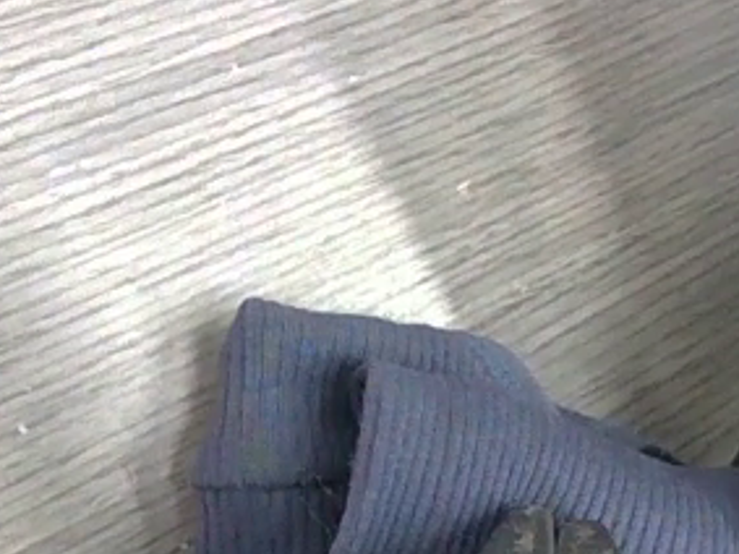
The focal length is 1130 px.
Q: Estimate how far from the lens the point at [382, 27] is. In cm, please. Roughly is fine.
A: 18 cm
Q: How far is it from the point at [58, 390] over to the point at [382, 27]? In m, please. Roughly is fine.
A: 0.07 m
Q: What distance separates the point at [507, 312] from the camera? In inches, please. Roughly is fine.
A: 7 in
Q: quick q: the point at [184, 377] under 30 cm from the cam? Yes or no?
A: yes
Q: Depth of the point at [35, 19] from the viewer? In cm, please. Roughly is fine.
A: 17 cm
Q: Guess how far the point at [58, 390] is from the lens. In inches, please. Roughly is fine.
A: 6 in
